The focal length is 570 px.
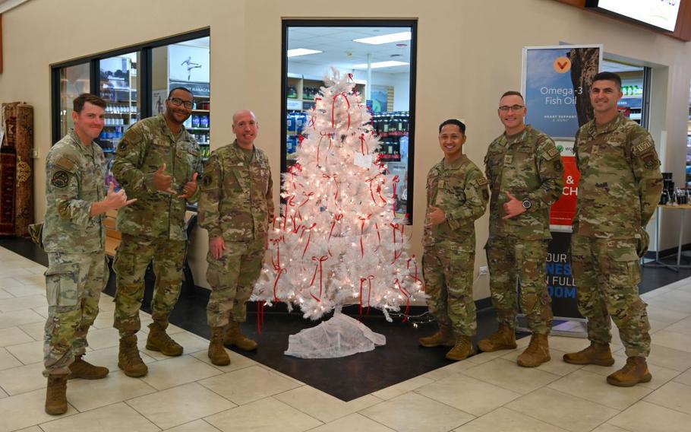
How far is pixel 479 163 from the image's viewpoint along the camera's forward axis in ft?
17.2

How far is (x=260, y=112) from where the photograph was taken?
16.8 ft

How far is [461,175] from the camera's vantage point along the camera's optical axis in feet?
13.2

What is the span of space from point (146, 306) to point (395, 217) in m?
2.45

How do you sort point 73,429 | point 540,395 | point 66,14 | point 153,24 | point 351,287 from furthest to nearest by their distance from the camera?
1. point 66,14
2. point 153,24
3. point 351,287
4. point 540,395
5. point 73,429

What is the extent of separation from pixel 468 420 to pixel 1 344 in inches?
134

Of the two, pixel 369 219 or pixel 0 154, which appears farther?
pixel 0 154

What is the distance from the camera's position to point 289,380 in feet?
11.9

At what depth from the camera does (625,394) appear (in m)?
3.51

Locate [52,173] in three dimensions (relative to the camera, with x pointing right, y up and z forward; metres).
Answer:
(-1.55, 0.23, 3.04)

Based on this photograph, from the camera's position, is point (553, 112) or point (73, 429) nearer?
point (73, 429)

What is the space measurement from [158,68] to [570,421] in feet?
18.1

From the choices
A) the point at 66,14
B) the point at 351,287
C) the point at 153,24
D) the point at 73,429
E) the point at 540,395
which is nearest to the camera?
the point at 73,429

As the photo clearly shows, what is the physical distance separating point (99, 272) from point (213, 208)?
827 mm

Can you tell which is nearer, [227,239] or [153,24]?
[227,239]

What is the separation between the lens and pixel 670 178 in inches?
305

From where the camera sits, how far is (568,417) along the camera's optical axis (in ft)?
10.4

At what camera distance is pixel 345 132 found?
455 cm

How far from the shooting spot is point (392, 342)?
14.5 ft

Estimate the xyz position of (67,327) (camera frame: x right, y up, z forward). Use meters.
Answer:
(-1.50, -0.60, 3.09)

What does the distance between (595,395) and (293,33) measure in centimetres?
384

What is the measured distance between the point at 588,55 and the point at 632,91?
4963 mm

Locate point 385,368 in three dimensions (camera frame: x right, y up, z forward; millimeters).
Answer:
(270, -1031, 3881)
